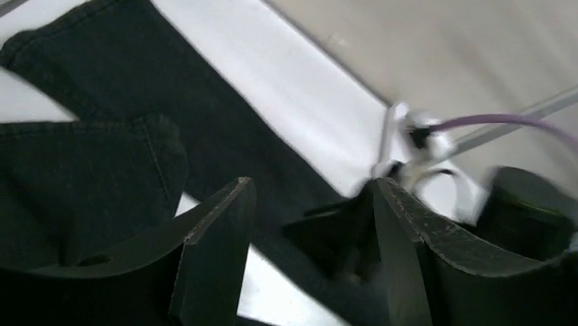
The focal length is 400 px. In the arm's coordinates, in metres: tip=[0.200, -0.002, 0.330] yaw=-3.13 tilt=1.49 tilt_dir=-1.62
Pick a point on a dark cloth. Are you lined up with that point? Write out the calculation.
Dark cloth: at (91, 176)
Going straight down, the gripper lands at: (113, 310)
Gap right in the picture: about -0.054 m
Gap up in the picture: about 0.121 m
Picture right, in the arm's axes = (cos(yaw), sin(yaw)) = (cos(-3.13), sin(-3.13)) = (-1.000, -0.012)
Picture up, in the arm's axes = (-sin(yaw), cos(yaw)) = (0.012, -1.000)
Move = gap right * picture right + gap up * picture up = -0.054 * (-1.000, -0.012) + 0.121 * (0.012, -1.000) = (0.055, -0.120) m
Goal = tip + move = (0.200, -0.002) + (0.055, -0.120) = (0.255, -0.122) m
Length of the move = sqrt(0.055^2 + (-0.120)^2) = 0.132 m
Lined up (within 0.02 m)? 0.132 >= 0.02, so no
